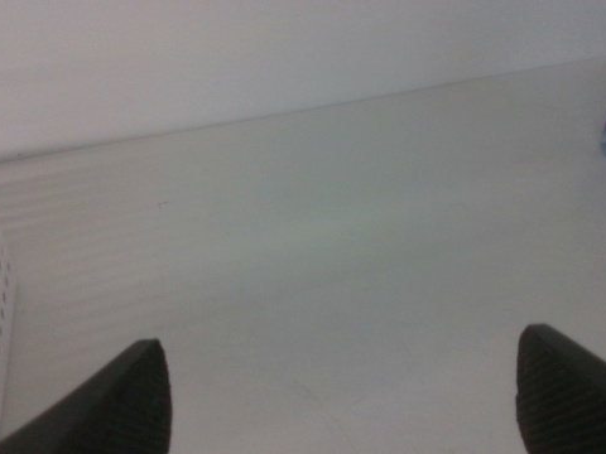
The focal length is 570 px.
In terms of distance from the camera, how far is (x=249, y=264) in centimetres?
47.1

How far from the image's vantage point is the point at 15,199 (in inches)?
21.50

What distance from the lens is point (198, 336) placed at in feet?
1.366

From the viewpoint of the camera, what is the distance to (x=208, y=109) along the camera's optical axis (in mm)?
619

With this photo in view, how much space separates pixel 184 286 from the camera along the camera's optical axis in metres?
0.454

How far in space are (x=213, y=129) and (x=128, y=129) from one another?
88 mm

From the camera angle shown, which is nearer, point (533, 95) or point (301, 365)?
point (301, 365)

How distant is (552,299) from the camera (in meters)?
0.432

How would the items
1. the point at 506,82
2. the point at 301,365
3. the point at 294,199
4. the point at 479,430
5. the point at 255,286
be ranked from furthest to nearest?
the point at 506,82, the point at 294,199, the point at 255,286, the point at 301,365, the point at 479,430

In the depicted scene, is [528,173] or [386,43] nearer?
[528,173]

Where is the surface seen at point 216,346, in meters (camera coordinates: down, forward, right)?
(0.085, 0.410, -0.061)

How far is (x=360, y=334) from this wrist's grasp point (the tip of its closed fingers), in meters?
0.299

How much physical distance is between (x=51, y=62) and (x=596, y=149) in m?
0.540

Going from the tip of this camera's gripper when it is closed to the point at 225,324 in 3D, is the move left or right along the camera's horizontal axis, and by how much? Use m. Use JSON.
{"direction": "left", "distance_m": 0.068}

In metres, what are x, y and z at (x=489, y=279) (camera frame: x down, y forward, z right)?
(0.042, 0.449, 0.149)

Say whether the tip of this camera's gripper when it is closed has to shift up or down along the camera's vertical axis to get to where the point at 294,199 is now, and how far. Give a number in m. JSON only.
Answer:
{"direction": "up", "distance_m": 0.054}

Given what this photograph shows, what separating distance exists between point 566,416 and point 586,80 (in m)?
0.707

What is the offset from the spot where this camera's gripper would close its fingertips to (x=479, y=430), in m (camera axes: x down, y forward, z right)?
(0.099, 0.234, 0.099)

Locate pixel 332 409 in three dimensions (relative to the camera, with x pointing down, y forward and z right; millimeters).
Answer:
(118, 367, 19)

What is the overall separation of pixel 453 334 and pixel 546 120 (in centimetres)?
33.7

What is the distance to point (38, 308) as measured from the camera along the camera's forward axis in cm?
44.4

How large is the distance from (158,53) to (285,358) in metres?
0.331

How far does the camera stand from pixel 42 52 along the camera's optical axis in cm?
52.9

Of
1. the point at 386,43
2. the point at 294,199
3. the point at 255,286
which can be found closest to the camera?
the point at 255,286

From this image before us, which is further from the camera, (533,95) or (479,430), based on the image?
(533,95)

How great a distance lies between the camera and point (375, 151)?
59.1 cm

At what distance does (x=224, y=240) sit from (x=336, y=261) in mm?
100
